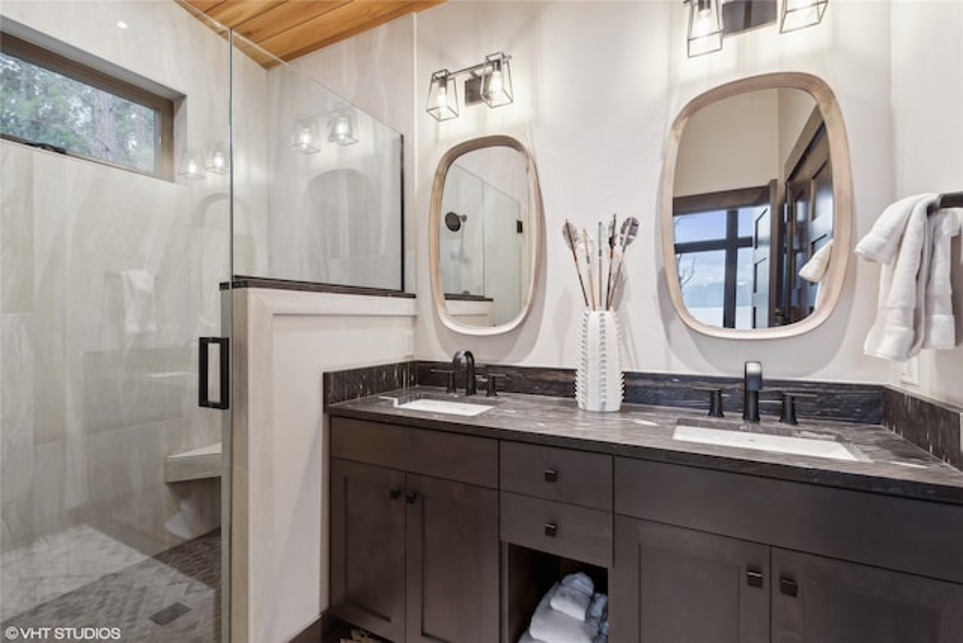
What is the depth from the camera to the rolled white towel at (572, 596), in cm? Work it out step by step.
Edge pixels: (583, 572), (566, 615)
Real size across the line of sight ≈ 15.7 cm
Size in the image = √((583 − 566)² + (615 − 572)²) = 46 px
Focal length ≈ 420 px
Distance from the camera = focal length × real size ÷ size in the image = 420 × 15.7 ÷ 46 = 143.3 cm
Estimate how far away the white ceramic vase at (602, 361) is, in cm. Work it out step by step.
Edge pixels: (599, 309), (599, 412)
Real size across the line of sight ≈ 38.0 cm
Size in the image = 412 − 309 = 103 px
Distance from the camera = focal length × real size ÷ size in the image = 420 × 38.0 ÷ 103 = 155.0 cm
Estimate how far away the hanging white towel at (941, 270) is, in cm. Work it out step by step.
Edge pixels: (946, 209), (942, 350)
Real size across the line of sight ≈ 32.0 cm
Size in the image = √((946 − 942)² + (350 − 209)²) = 141 px
Distance from the camera = focal length × real size ÷ size in the image = 420 × 32.0 ÷ 141 = 95.3 cm
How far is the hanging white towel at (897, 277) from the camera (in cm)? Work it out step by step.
Edge pixels: (905, 197), (880, 359)
Real size across the line of sight ≈ 38.1 cm
Size in the image = √((905 − 880)² + (359 − 197)²) = 164 px
Distance from the camera = focal length × real size ÷ size in the image = 420 × 38.1 ÷ 164 = 97.6 cm
